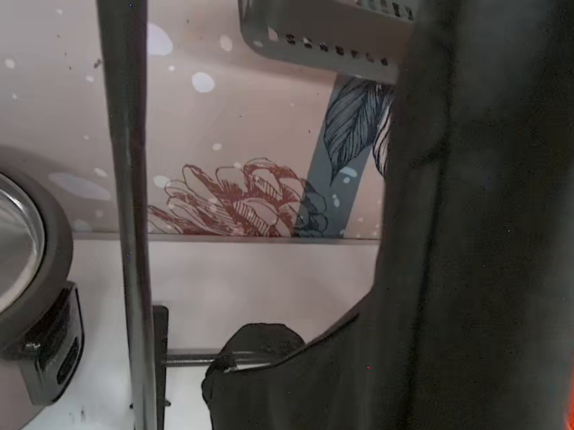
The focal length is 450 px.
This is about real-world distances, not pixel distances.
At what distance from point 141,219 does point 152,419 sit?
0.22 meters

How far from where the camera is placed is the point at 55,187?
61.3cm

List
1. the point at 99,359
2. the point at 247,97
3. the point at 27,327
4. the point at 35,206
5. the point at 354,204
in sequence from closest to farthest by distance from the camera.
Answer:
the point at 27,327 → the point at 35,206 → the point at 99,359 → the point at 247,97 → the point at 354,204

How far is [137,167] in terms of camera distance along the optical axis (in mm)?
212

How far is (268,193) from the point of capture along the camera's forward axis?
2.215 feet

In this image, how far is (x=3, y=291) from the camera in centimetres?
36.0

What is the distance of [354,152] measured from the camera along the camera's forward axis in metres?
0.65

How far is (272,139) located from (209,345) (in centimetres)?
25.7

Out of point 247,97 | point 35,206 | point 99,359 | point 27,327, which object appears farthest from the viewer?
point 247,97

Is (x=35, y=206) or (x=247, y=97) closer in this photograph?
(x=35, y=206)

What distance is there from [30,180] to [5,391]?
0.528 ft

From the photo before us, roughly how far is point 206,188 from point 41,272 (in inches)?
11.77

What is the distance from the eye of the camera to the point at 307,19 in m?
0.34

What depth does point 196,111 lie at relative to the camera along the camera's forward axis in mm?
576

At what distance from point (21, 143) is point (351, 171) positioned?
1.300 ft

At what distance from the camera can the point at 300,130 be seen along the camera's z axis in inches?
24.26

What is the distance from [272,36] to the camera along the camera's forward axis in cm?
35.5

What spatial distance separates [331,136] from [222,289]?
9.54 inches

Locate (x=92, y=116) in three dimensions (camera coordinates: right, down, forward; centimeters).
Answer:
(-20.6, -9.8, 55.9)

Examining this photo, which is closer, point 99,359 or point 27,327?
point 27,327

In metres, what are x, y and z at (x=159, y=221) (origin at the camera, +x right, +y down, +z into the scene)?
(-0.169, 0.013, 0.672)

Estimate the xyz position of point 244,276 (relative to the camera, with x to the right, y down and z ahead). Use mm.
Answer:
(-53, 81, 635)
